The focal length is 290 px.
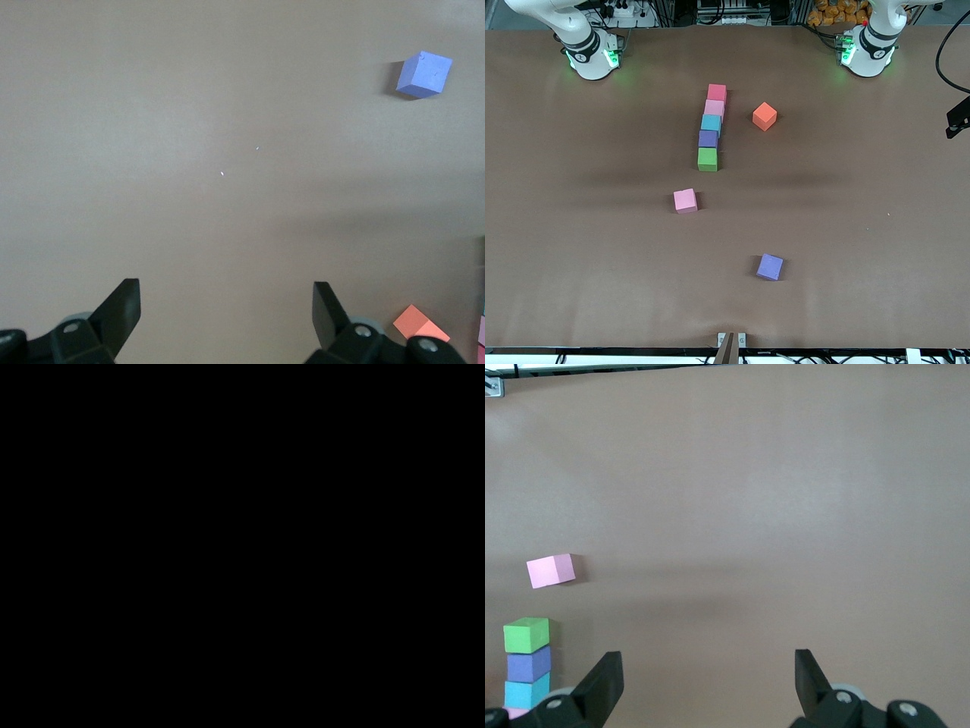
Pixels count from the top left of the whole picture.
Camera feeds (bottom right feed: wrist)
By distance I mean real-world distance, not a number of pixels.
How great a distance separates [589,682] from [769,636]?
1.881 feet

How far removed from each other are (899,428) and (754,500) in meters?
0.335

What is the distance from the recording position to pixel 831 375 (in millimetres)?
608

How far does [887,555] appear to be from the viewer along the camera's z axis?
0.622m

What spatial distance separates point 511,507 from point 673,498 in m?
0.387

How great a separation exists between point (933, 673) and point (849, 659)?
18.1cm

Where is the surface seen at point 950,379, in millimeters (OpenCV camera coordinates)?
(447, -340, 589)

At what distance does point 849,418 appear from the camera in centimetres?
61.0

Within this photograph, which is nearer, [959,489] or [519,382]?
[959,489]

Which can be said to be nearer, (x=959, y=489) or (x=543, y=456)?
(x=959, y=489)

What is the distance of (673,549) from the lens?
656mm

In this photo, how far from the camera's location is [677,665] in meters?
0.673

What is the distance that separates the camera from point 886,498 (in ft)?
2.018

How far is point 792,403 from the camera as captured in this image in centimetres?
61.8

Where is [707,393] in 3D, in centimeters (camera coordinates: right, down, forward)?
(-4.7, -33.1, 63.0)

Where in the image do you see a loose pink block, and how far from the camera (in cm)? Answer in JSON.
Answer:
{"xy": [551, 570], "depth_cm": 61.6}

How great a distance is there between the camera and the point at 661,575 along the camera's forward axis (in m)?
0.662
